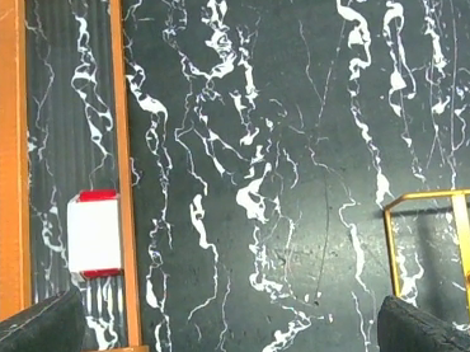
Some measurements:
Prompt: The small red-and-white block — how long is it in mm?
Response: 80

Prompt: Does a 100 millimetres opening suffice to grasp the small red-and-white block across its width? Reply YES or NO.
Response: YES

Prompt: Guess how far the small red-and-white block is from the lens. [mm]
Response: 459

